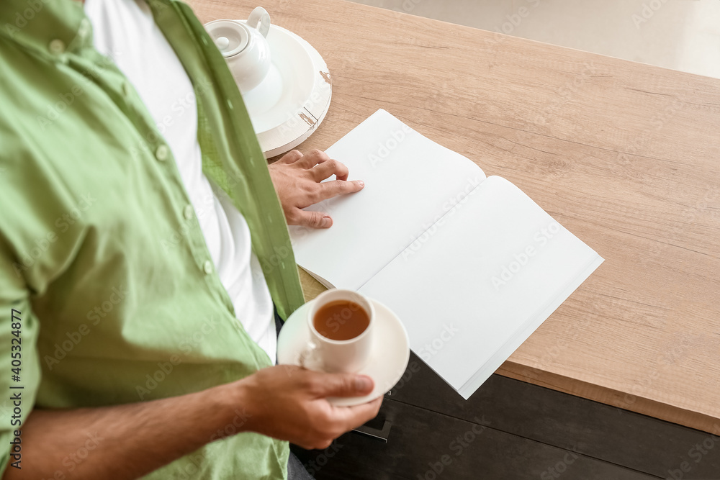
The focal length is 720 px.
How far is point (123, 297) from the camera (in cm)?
71.6
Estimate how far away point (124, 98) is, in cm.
73.7
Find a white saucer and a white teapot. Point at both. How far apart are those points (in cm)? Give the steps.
White saucer: pixel (379, 356), depth ≈ 79.9 cm
White teapot: pixel (244, 47), depth ≈ 97.2 cm
Gap in the image plane ≈ 43.1 cm
Depth gap = 97.2 − 79.9 = 17.3 cm
Total distance = √(gap in the image plane² + depth gap²) = √(43.1² + 17.3²) = 46.4 cm
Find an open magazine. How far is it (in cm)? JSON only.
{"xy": [443, 250], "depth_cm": 95.5}
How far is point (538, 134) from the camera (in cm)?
103.0
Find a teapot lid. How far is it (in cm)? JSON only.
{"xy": [228, 36], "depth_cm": 99.7}
